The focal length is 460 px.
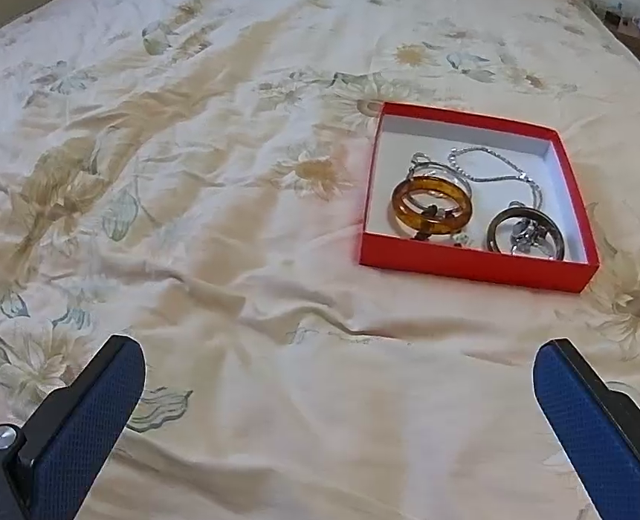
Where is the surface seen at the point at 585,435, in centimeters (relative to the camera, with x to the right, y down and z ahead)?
(5.5, 3.9, 8.0)

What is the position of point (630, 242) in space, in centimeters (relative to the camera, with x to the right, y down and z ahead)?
(31.0, -0.9, 38.3)

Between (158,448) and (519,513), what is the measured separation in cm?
21.1

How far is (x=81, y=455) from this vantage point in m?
0.077

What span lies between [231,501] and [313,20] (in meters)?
0.800

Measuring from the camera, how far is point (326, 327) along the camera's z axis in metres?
0.330

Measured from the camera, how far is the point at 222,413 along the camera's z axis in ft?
0.906

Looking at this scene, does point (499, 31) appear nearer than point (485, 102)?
No

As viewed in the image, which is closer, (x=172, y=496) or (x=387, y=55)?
(x=172, y=496)

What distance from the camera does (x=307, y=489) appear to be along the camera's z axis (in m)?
0.239

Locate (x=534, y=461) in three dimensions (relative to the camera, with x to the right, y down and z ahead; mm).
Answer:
(128, 127, 239)

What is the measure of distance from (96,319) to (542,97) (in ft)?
2.043

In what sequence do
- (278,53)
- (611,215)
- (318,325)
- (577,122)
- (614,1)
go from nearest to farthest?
(318,325)
(611,215)
(577,122)
(278,53)
(614,1)

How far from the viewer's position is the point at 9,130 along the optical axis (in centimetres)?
47.3

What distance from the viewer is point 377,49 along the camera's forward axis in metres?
0.680

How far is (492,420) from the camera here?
0.264 m

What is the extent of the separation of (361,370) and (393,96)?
0.391 m

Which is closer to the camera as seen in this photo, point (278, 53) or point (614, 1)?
point (278, 53)

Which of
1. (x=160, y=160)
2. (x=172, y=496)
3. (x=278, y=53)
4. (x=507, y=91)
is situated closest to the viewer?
(x=172, y=496)

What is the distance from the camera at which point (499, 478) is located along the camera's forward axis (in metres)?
0.235

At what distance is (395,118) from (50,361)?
0.414m

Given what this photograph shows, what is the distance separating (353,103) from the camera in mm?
543

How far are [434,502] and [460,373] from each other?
0.306 feet
